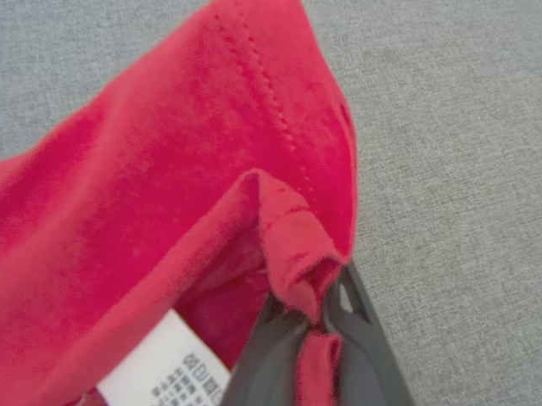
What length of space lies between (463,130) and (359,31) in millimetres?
67

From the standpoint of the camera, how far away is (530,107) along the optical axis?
0.588 feet

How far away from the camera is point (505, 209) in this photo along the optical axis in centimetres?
15.3

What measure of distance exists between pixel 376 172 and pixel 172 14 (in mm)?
115

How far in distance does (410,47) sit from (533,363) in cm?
14.5

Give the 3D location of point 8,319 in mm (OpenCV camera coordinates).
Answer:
(-74, 34, 125)

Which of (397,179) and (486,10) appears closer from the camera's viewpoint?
(397,179)

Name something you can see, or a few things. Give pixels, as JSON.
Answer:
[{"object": "white care label", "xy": [160, 403]}]

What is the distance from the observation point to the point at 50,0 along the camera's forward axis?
0.675 ft

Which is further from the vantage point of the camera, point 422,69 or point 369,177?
point 422,69

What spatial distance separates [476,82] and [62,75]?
0.17 meters

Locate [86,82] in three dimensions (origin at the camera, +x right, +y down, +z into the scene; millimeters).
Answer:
(-71, -46, 180)

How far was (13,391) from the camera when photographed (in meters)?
0.12

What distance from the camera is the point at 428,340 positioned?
130 millimetres

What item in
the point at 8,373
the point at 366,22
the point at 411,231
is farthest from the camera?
the point at 366,22

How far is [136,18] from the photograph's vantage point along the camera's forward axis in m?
0.20

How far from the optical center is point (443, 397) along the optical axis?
122 mm

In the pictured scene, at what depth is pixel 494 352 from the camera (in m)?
0.13
